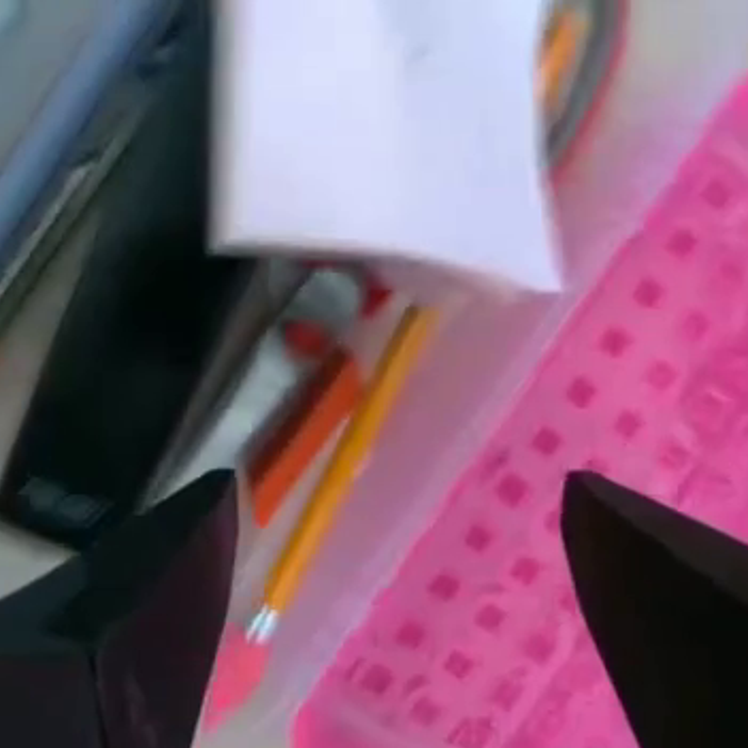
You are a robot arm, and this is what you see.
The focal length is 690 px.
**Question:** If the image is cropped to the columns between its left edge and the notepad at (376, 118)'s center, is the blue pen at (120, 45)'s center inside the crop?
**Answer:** Yes

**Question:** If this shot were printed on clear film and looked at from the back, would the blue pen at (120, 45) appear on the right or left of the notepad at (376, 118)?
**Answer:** Right

